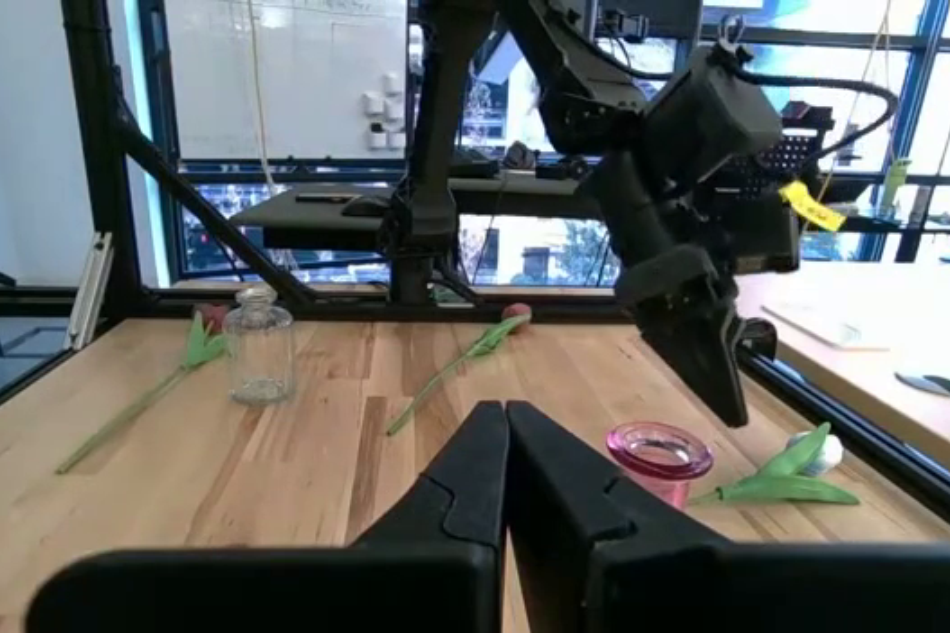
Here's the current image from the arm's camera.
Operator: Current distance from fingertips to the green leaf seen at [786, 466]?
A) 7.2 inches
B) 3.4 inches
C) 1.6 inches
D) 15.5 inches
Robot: D)
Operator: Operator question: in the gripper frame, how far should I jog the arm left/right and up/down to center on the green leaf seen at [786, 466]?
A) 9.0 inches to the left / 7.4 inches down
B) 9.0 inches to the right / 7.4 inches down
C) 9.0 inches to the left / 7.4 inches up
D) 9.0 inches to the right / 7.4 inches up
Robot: B)
